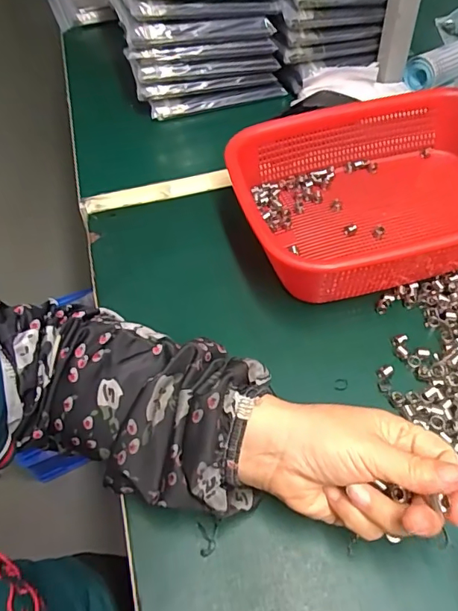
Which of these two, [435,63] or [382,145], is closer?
[382,145]

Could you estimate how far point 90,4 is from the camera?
916 mm

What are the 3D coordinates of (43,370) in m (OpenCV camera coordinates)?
(-0.118, 0.039, 0.321)

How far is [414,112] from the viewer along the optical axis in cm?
49.9

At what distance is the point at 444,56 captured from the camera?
646 millimetres

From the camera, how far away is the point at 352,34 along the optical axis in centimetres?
61.9

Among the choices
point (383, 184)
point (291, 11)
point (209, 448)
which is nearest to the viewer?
point (209, 448)

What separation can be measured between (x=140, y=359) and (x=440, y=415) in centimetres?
21.3

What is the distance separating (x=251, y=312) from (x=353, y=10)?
45.8 cm

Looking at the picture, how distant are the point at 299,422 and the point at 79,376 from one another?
14.3cm

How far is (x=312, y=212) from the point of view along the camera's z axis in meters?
0.478

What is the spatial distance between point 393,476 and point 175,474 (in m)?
0.121

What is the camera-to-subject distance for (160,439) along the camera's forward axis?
30.4 cm

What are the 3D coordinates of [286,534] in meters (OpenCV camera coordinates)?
(0.037, 0.140, 0.311)

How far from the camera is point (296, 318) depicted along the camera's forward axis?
16.16 inches

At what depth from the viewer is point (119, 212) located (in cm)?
51.3

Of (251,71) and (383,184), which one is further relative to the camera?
(251,71)

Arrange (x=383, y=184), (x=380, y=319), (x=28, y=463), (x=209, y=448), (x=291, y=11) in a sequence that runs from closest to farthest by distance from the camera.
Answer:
(x=209, y=448) → (x=380, y=319) → (x=383, y=184) → (x=291, y=11) → (x=28, y=463)

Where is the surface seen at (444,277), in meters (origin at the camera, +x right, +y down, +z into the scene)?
(0.194, -0.027, 0.419)

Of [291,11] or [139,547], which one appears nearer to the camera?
[139,547]

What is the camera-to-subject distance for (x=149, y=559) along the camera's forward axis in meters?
0.306

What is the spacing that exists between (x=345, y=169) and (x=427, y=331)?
21.8cm

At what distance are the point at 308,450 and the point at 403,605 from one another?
0.349 feet
